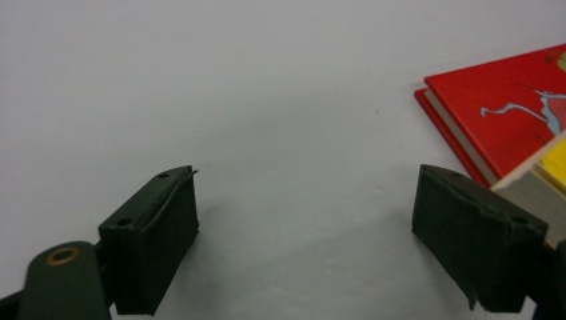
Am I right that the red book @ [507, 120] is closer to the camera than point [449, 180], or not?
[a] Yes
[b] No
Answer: b
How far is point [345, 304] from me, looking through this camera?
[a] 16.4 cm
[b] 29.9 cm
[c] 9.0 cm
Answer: c
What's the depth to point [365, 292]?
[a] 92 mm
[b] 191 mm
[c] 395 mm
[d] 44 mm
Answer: a
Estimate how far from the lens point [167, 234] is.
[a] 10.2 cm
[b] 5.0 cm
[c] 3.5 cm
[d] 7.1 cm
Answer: d
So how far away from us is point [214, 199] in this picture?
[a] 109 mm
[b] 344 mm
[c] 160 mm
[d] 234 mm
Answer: a
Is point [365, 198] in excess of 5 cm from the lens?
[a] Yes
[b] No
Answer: a
